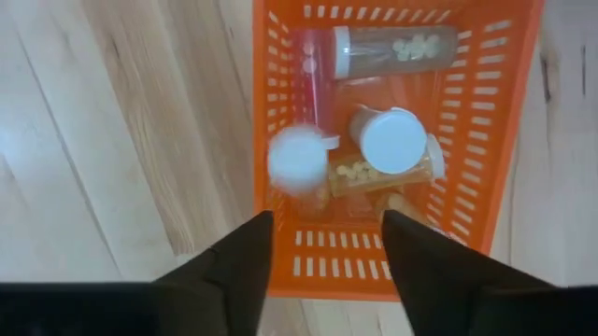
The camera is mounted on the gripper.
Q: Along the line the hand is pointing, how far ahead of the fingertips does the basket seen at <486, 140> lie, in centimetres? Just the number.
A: 4.7
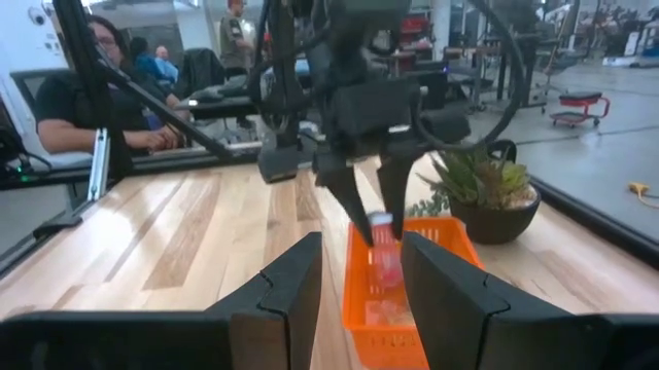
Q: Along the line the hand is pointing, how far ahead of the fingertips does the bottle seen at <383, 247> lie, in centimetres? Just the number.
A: 16.2
